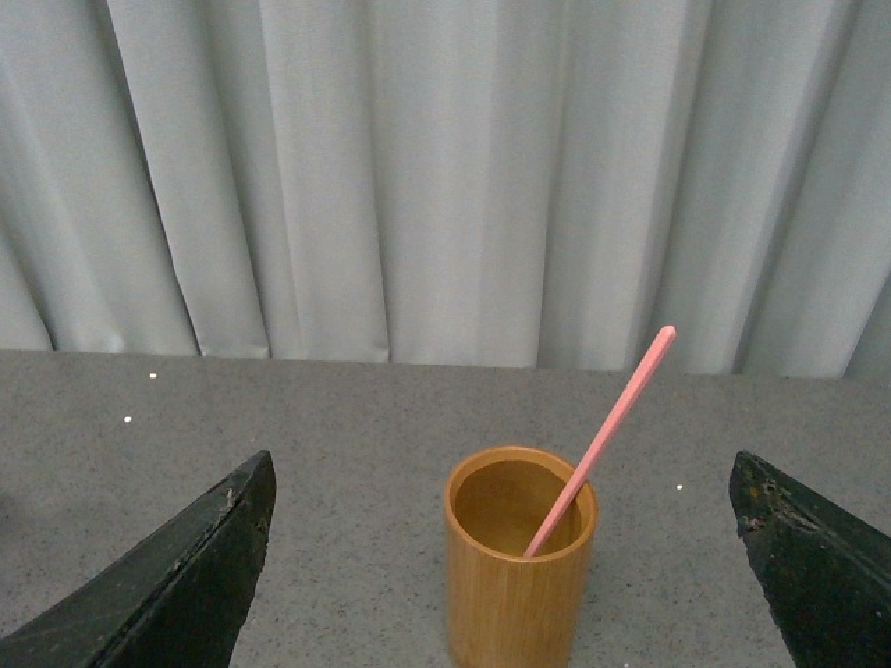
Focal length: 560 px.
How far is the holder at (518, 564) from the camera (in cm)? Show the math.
Real size ≈ 7.5 cm
Edge pixels: (447, 557), (590, 557)
Size in the image = 590 − 447 = 143 px
Distance = focal length × real size / size in the image = 560 × 7.5 / 143 = 29.4 cm
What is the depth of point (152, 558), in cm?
7.2
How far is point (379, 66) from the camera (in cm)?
50.3
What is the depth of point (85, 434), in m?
0.531
